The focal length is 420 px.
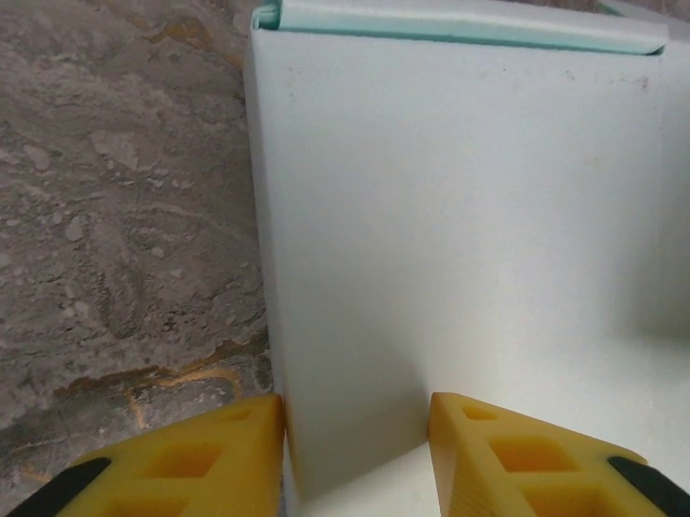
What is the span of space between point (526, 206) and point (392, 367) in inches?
1.95

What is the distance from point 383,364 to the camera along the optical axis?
89 millimetres

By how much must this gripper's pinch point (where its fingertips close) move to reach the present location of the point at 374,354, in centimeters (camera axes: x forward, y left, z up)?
(-0.5, -0.4, 1.5)

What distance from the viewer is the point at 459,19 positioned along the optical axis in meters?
0.088

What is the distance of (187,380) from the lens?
0.111 meters

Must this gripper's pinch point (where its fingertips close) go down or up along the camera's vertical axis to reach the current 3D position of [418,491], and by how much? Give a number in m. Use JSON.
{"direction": "down", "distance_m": 0.018}

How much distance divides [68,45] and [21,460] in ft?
0.308

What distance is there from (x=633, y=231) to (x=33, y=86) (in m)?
0.150

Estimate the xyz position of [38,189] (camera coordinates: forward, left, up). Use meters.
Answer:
(0.092, 0.069, 0.016)

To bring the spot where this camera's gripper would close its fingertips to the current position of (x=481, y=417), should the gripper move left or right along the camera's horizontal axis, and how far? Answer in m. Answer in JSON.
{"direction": "right", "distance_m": 0.023}

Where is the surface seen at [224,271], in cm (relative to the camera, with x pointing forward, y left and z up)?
(11.4, 3.4, -0.3)

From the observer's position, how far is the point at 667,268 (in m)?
0.122

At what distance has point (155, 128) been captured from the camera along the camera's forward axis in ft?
0.337

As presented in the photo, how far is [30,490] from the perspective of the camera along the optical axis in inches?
3.80

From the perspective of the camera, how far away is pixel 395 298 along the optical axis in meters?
0.089

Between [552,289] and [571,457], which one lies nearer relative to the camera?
[571,457]

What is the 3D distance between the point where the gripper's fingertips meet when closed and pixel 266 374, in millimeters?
39

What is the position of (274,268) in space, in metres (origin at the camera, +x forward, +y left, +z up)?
(0.080, 0.014, -0.002)

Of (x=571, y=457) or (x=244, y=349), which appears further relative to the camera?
(x=244, y=349)

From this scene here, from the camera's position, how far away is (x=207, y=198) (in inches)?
4.33

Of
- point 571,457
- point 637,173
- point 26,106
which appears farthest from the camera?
point 637,173

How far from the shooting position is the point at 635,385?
12.0cm

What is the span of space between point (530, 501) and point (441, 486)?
0.102 feet

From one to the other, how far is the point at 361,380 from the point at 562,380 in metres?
0.057

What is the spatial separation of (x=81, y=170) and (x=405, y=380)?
8.7 cm

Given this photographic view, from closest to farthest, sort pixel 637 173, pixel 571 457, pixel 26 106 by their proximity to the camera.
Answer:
pixel 571 457, pixel 26 106, pixel 637 173
